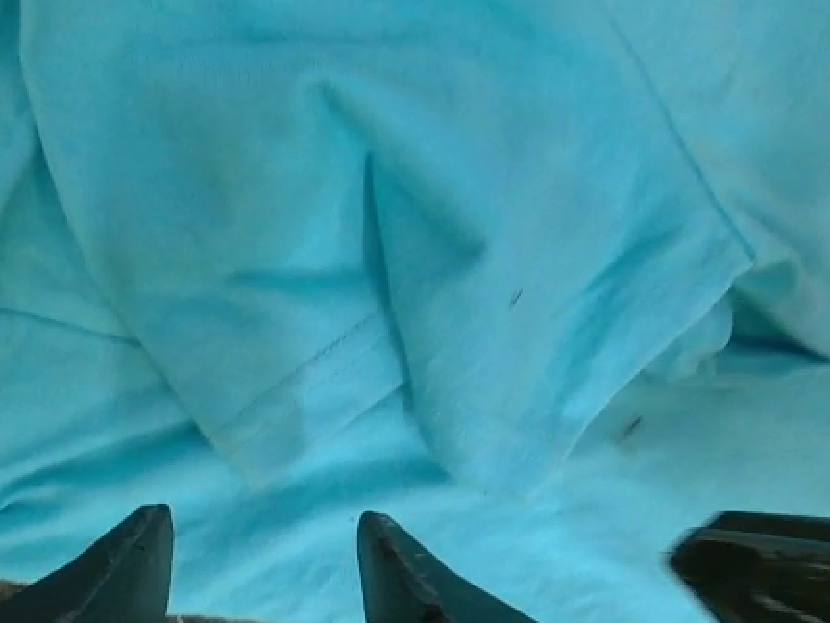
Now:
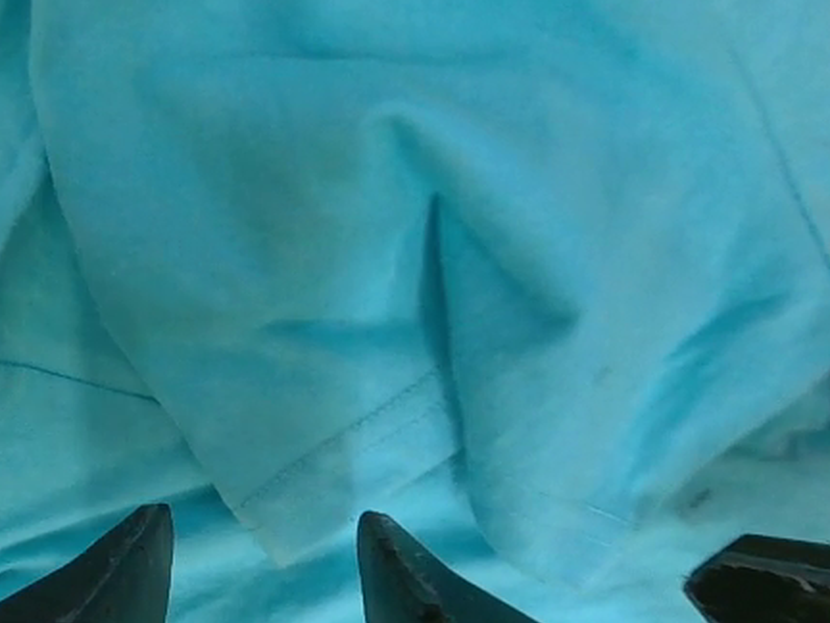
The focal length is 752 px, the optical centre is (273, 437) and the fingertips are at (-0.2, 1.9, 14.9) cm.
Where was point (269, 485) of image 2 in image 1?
[241, 416]
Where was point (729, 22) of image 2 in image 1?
out of view
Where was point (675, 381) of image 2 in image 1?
[591, 312]
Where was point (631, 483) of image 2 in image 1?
[560, 406]
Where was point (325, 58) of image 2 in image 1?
[266, 42]
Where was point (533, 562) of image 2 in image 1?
[475, 475]
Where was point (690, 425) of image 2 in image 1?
[606, 351]
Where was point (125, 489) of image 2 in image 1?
[115, 423]
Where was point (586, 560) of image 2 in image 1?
[526, 475]
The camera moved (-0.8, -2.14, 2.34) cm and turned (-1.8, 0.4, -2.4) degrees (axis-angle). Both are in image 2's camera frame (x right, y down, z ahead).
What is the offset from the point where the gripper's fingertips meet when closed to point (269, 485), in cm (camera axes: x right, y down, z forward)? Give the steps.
In image 1: (241, 416)
Lens distortion: small
Without the rotation = (241, 416) rotated by (1.8, -0.4, 2.4) degrees = (237, 391)
Shift in y = 391 − 485 = -94 px
Pixels from centre = 391 − 437 = -46 px
Depth = (focal length × move down − pixels from centre × move ahead) ÷ shift = (752 × (-2.14) − (-46) × 2.34) ÷ (-94) = (-1609.28 − (-107.64)) ÷ (-94) = -1501.64 ÷ (-94) = 16.0 cm
Right of the camera = (x − centre x) × depth ÷ focal length = (269 − 273) × 16.0 ÷ 752 = -0.1 cm
Down from the camera = (y − centre y) × depth ÷ focal length = (485 − 437) × 16.0 ÷ 752 = 1.0 cm
Offset = (right, down, depth) − fingertips = (-0.1, 1.0, 16.0) − (-0.2, 1.9, 14.9) = (0.1, -0.9, 1.1) cm
Would closing now pinch that exact spot? maybe
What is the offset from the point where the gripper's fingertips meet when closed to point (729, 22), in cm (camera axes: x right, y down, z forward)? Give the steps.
In image 1: out of view, so can't triangulate
Depth by eye ≈ 14.2 cm
Right of the camera ≈ 8.7 cm
Down from the camera ≈ -8.0 cm
Offset = (right, down, depth) − fingertips = (8.7, -8.0, 14.2) − (-0.2, 1.9, 14.9) = (8.9, -9.9, -0.7) cm
Would closing now pinch that exact spot? no
